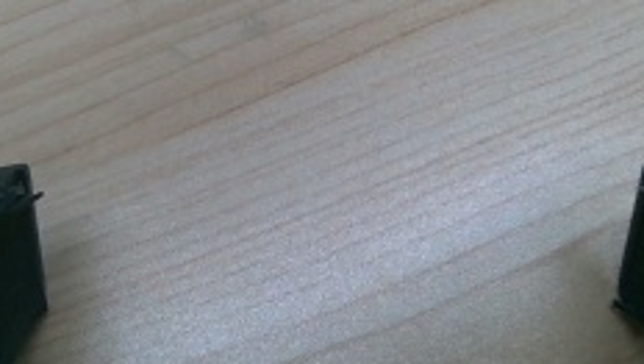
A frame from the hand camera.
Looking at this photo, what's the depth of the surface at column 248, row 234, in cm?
Maybe 10.1 centimetres.
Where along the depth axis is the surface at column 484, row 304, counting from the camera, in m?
Looks like 0.099 metres.
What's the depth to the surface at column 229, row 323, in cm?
Somewhere near 9.5 centimetres.
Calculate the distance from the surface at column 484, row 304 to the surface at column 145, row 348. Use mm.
Somewhere around 54 millimetres.
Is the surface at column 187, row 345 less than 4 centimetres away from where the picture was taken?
No
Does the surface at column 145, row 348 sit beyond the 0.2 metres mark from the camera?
No
